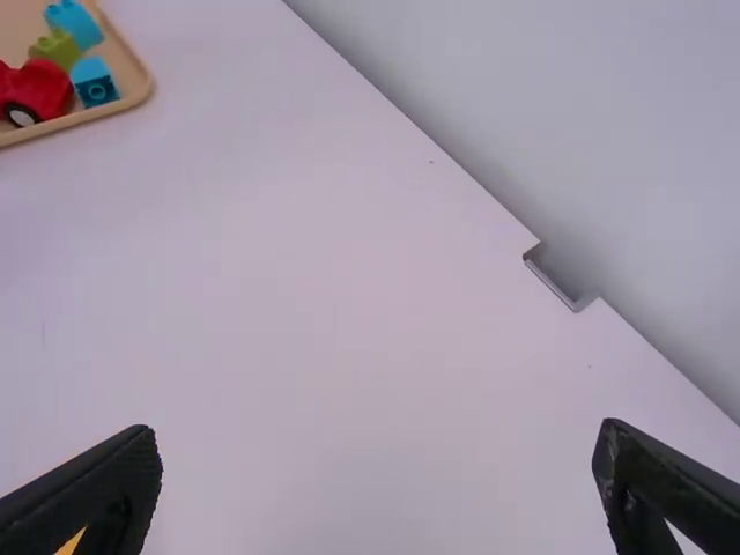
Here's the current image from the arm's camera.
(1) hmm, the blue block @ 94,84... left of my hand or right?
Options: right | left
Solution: left
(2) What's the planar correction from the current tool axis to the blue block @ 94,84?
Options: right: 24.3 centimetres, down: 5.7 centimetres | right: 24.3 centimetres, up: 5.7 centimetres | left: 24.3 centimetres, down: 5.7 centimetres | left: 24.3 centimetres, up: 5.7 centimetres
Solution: left: 24.3 centimetres, up: 5.7 centimetres
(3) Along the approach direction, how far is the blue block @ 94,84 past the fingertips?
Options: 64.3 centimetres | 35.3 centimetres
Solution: 35.3 centimetres
